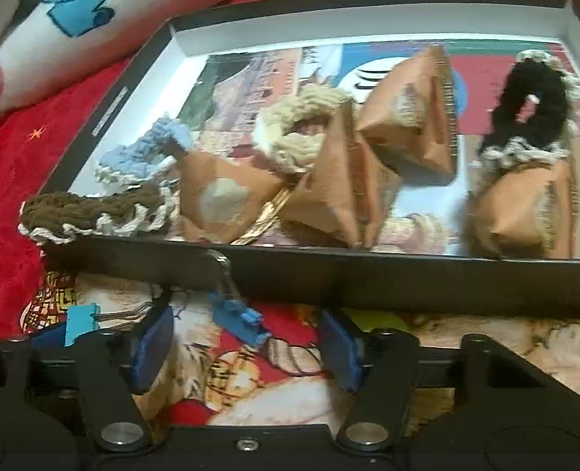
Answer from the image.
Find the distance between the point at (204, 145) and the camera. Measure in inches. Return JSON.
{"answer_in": 10}
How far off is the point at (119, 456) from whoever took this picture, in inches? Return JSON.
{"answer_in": 2}
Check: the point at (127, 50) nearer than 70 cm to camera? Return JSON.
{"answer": true}
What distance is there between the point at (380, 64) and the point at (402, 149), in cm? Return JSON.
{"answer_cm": 10}
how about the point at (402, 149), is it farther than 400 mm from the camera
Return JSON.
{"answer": false}
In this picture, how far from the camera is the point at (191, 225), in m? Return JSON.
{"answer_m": 0.18}
